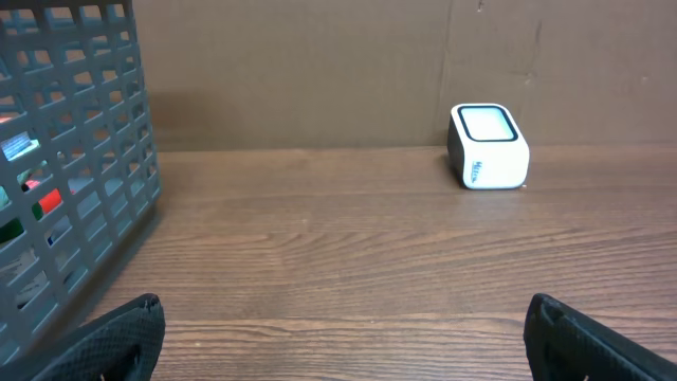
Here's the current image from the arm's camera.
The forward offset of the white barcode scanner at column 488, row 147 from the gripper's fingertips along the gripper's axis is 37.1 cm.
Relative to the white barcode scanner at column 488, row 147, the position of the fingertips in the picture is lower.
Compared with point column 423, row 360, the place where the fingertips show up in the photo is higher.
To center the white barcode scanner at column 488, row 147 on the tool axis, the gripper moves 20.0 cm to the right and 7.8 cm down.
